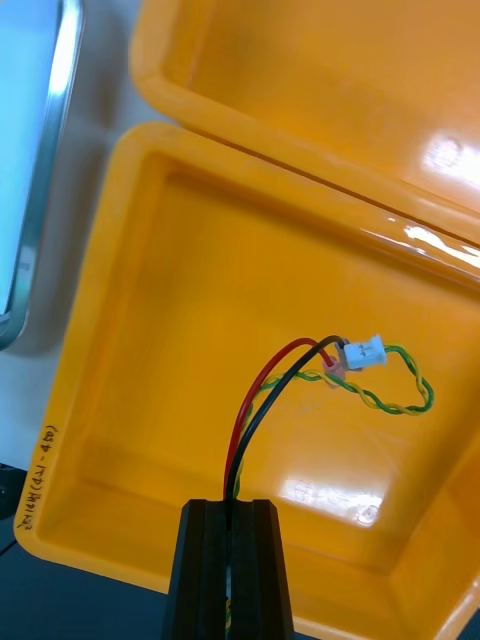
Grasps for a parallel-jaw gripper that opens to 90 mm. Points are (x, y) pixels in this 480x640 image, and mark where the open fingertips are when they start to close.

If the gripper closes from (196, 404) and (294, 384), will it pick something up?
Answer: Yes

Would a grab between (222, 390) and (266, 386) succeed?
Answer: Yes

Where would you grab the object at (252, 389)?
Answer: [[227, 358], [275, 411]]

